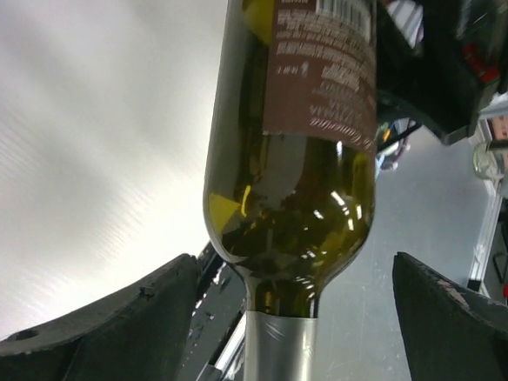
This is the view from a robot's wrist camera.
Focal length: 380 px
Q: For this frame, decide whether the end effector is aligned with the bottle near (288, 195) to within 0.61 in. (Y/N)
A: N
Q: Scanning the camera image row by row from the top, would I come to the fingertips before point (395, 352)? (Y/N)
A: Y
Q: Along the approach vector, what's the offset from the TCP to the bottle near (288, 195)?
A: approx. 0.6 cm
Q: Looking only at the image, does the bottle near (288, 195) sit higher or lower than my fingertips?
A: higher
